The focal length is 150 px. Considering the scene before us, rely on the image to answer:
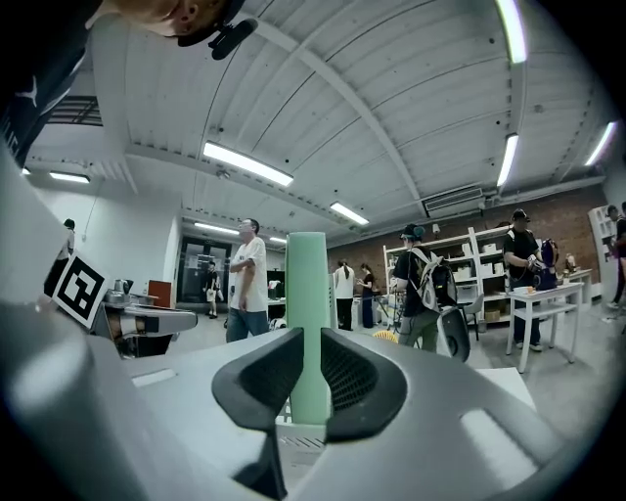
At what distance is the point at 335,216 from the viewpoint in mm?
3666

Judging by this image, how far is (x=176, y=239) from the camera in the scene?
309.6 centimetres

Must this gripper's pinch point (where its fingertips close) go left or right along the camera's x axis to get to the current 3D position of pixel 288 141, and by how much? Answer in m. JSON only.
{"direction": "left", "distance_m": 0.315}

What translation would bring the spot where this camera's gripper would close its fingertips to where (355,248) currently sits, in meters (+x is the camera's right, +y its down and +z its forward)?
(1.340, -0.228, 4.377)

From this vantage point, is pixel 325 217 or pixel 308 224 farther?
pixel 308 224

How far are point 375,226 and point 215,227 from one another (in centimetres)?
437.1

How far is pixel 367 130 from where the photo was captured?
1471mm

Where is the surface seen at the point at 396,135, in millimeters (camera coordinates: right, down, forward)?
(1089, -1533, 1466)

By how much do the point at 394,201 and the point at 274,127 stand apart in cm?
269.9

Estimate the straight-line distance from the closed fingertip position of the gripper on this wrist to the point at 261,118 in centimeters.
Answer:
210.6

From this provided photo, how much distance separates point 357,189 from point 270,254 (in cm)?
379.3

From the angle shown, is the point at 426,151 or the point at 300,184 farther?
the point at 300,184

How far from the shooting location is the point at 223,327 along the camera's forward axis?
10.161ft

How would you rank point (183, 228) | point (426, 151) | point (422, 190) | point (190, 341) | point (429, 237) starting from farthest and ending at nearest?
point (183, 228), point (429, 237), point (422, 190), point (190, 341), point (426, 151)

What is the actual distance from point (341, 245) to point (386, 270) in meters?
1.969

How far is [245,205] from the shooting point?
3.257 meters

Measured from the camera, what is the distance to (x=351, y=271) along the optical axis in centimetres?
278.8

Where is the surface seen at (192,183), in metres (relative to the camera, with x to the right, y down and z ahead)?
(-2.334, -1.366, 2.253)

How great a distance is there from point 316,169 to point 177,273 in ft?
17.844

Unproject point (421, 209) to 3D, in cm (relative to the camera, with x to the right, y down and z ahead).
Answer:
(247.1, -99.9, 286.5)

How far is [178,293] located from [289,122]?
5832 millimetres

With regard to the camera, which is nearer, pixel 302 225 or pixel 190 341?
pixel 190 341

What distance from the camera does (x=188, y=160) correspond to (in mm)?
1635

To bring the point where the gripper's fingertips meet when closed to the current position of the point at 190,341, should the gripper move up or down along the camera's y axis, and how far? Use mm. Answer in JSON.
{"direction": "down", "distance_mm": 1511}

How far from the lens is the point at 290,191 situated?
2746 mm

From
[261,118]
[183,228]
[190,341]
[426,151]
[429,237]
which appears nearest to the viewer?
[261,118]

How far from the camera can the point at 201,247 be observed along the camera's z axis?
15.255 feet
